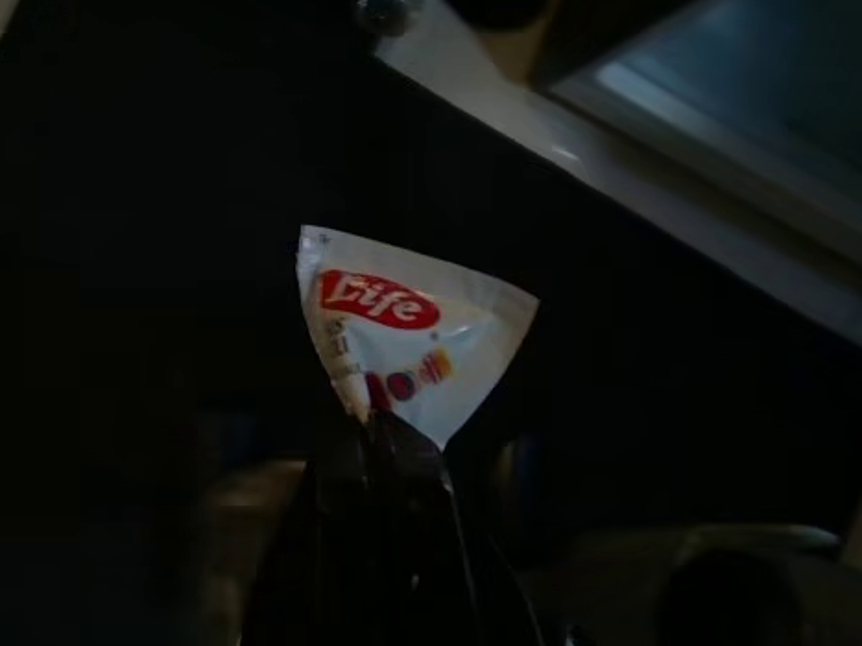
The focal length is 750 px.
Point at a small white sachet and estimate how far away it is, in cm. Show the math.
Position in the image: (407, 334)
Endpoints: (302, 304), (503, 376)
Apparent span = sqrt((503 - 302)^2 + (376 - 304)^2) = 214 px
Real span ≈ 3.6 cm
Depth = focal length * real span / apparent span = 750 * 3.6 / 214 = 12.6 cm
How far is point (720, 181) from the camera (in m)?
0.639
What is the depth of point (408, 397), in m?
0.115
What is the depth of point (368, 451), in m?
0.094
